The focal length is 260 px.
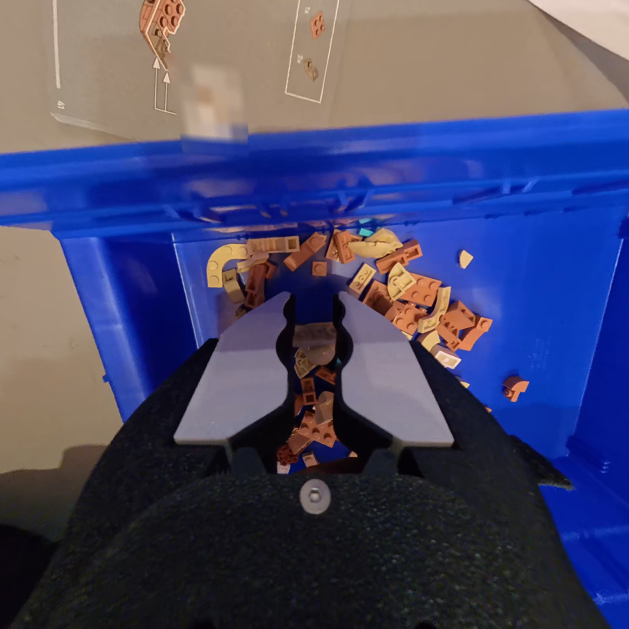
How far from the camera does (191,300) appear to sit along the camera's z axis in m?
0.152

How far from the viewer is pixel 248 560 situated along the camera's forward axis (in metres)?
0.042

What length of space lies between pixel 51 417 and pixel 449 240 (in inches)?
10.63

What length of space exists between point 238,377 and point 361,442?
0.129ft

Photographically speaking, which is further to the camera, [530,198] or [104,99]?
[104,99]

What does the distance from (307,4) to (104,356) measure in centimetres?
17.6

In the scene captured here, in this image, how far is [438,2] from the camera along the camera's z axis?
122 mm

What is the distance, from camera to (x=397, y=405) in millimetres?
72

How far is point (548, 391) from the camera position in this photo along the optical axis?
0.612 feet

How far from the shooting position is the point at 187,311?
15.1 cm

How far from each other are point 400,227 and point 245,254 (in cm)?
8.6

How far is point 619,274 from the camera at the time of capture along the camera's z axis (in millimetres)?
162

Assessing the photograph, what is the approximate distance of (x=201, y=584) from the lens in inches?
1.56

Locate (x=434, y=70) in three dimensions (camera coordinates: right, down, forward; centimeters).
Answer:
(5.9, -12.0, 12.9)

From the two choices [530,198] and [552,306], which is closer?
[530,198]

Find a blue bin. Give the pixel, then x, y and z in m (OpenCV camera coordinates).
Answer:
(306, 170), at (-0.002, -0.028, 0.052)

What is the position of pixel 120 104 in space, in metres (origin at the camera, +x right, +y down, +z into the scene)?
(-0.091, -0.098, 0.123)

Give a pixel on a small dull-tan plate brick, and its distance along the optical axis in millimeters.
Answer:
(314,332), 156 millimeters

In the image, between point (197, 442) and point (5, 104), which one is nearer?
point (197, 442)
